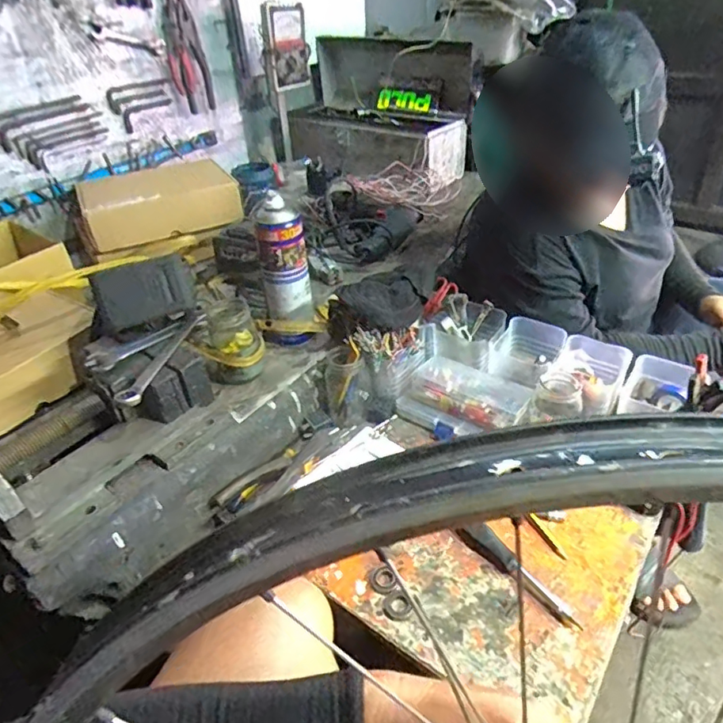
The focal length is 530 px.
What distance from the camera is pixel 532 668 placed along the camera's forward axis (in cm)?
49.8

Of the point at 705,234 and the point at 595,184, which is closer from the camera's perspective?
the point at 595,184

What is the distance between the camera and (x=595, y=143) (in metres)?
0.718

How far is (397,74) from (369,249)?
658 mm

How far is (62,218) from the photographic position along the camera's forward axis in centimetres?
107.1

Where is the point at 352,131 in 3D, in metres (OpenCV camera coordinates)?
(-0.021, -0.584, 1.336)

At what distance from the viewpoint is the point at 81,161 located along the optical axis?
108.8cm

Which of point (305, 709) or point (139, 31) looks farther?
point (139, 31)

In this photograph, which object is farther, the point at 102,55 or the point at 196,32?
the point at 196,32

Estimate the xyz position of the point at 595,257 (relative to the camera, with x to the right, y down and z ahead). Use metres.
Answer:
(0.371, -0.164, 0.825)

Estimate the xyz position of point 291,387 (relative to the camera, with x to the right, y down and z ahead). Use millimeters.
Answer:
(-97, 36, 750)

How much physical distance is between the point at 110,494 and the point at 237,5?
1.147 metres

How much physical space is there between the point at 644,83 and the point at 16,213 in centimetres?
102.9

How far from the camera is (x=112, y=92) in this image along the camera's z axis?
3.511 ft

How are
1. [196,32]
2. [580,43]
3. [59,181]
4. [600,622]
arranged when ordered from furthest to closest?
[196,32], [59,181], [580,43], [600,622]

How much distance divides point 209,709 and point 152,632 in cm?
22.1

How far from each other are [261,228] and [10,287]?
0.405 m

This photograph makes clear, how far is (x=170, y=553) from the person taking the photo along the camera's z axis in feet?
2.091

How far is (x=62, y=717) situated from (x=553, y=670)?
0.438 m

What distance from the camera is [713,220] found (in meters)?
2.278

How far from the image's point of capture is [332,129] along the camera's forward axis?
1328mm

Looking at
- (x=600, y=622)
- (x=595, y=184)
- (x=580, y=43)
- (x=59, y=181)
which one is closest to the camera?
(x=600, y=622)

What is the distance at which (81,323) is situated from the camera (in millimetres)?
764
